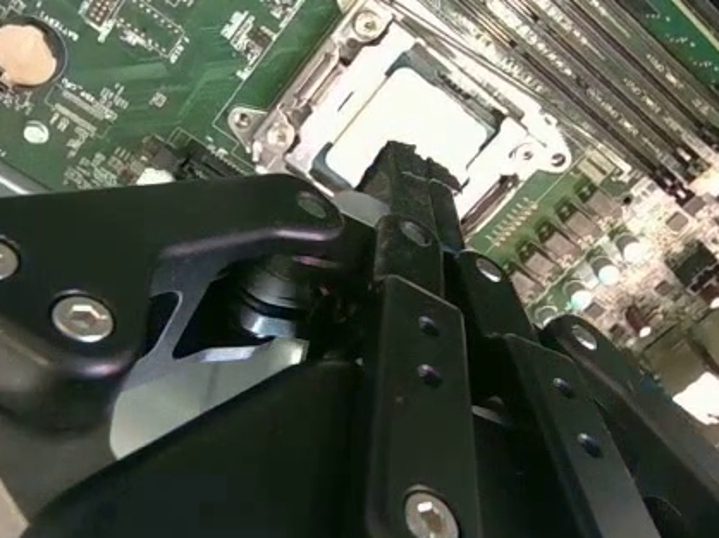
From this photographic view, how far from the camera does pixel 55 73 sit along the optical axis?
21.3 centimetres

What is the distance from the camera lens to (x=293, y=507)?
67 mm

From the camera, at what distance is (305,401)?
0.080m

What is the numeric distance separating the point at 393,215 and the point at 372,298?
2.9 centimetres

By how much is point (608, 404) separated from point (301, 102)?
144mm

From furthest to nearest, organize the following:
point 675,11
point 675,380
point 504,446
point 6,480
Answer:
point 675,380 > point 675,11 > point 504,446 > point 6,480

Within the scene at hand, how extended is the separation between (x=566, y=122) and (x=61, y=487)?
0.203 m

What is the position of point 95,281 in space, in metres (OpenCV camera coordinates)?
(-0.029, 0.001, 0.075)

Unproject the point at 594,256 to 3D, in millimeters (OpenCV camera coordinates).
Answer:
(88, -5, 256)

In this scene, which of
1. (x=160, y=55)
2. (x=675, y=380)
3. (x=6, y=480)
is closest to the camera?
(x=6, y=480)

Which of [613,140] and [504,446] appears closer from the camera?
[504,446]

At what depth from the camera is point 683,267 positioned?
259 millimetres

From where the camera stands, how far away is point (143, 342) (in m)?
0.072

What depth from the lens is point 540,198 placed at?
9.58 inches

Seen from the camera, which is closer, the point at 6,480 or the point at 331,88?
the point at 6,480

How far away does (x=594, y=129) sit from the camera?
22.9 centimetres

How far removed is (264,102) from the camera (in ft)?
0.731

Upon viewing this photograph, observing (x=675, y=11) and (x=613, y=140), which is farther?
(x=613, y=140)

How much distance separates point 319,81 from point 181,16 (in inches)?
1.86

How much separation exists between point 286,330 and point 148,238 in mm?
32

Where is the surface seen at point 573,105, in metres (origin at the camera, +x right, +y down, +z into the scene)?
(0.071, -0.054, 0.223)

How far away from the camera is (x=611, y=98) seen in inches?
8.76
